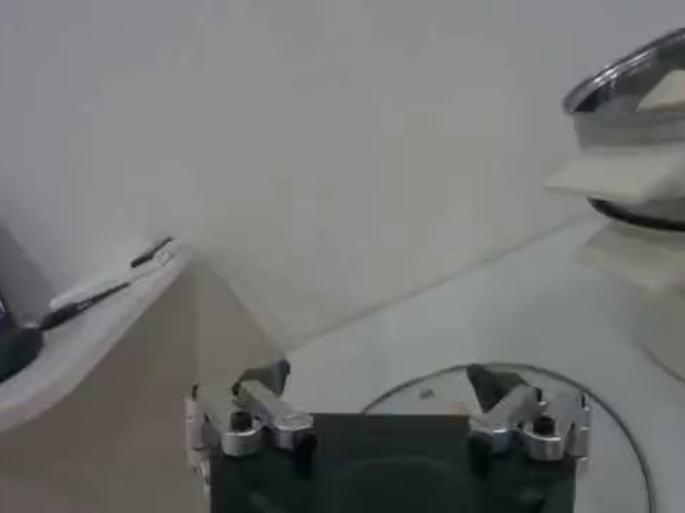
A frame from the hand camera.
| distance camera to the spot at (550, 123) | 60 cm |
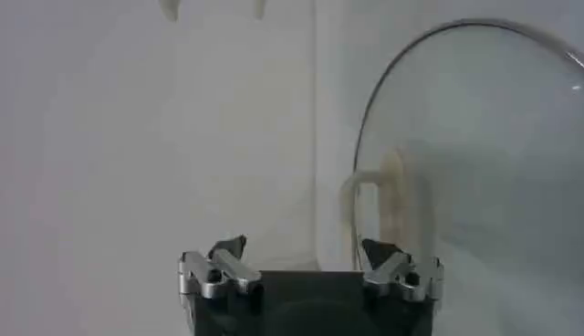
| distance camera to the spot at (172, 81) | 50 cm |
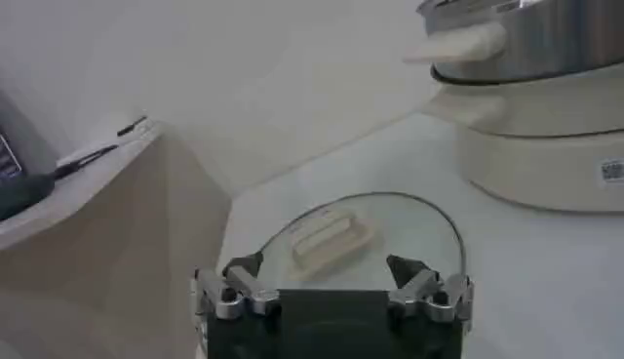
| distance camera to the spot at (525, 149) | 31 cm |
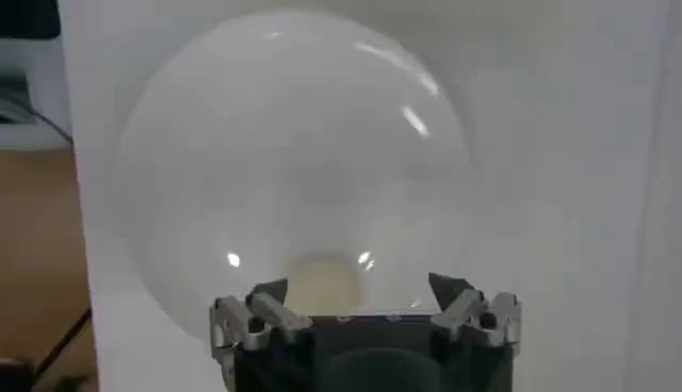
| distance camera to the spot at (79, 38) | 28 cm |
